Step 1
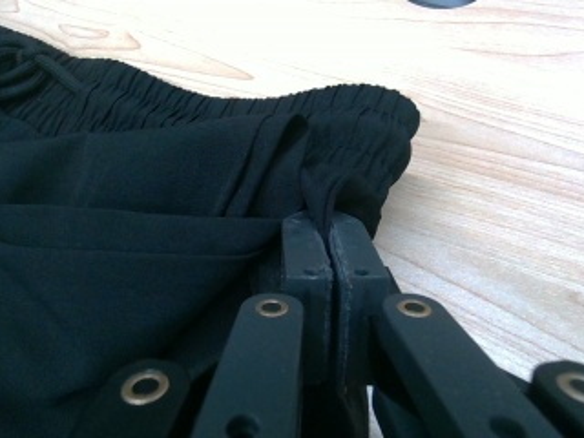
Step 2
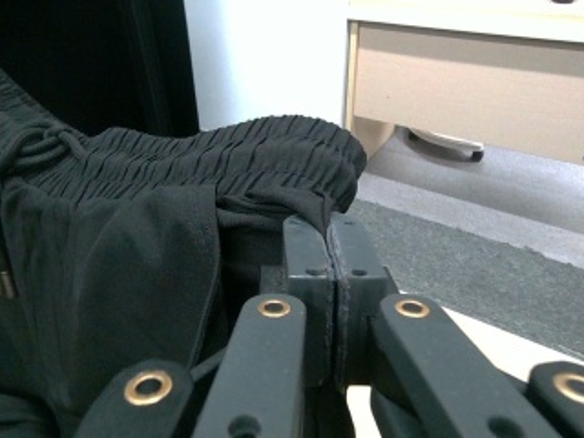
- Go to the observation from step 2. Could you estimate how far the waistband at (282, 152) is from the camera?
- I'd estimate 0.152 m.
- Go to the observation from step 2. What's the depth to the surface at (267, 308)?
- The camera is 0.073 m from the surface at (267, 308).
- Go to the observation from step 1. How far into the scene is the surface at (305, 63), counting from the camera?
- Estimated at 0.201 m.
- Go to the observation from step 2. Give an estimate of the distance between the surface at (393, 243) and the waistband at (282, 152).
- Just about 1.322 m.
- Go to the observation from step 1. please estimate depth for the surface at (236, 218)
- Close to 0.128 m.
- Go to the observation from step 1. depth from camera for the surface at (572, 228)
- Looks like 0.149 m.
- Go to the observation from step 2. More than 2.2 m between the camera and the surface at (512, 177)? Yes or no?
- No.
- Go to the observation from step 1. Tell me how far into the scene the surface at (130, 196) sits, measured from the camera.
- 0.140 m or so.
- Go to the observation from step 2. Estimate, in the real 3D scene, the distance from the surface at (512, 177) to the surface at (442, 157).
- I get 0.304 m.
